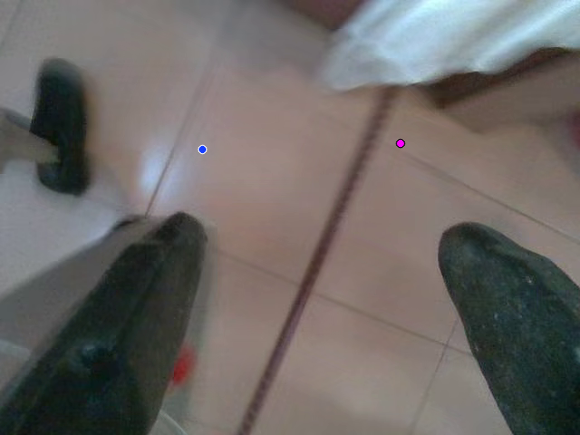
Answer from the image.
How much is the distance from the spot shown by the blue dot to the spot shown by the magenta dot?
33.9 centimetres
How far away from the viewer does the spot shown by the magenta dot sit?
63.5 centimetres
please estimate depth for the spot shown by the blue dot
61.4 centimetres
